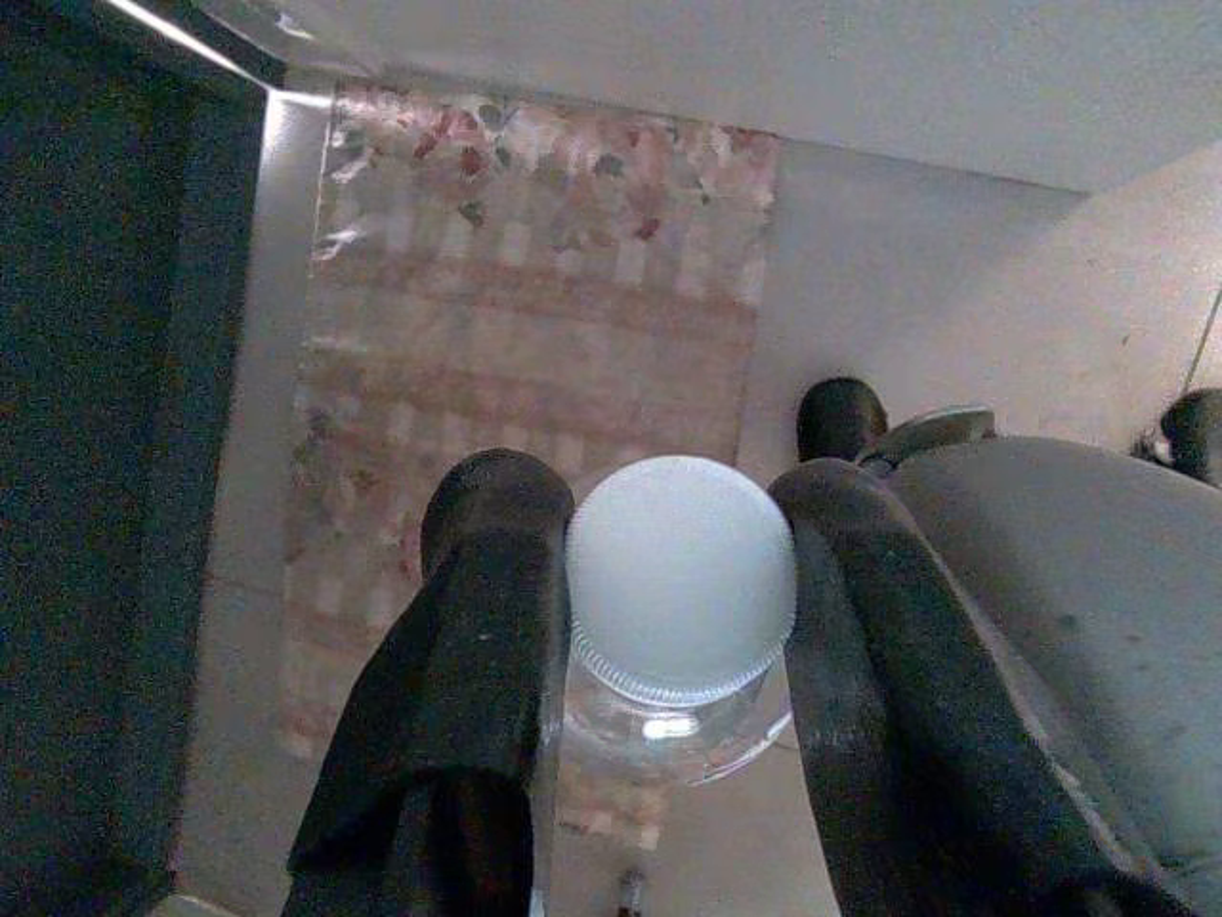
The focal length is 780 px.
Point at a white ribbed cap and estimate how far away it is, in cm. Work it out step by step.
Pixel: (680, 549)
Edges: (681, 457), (681, 703)
Size in the image = 703 - 457 = 246 px
Physical size ~ 2.8 cm
Distance from the camera = focal length * physical size / size in the image = 780 * 2.8 / 246 = 8.9 cm
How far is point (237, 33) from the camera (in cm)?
60.3
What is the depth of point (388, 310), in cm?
67.9
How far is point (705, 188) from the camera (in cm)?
61.9
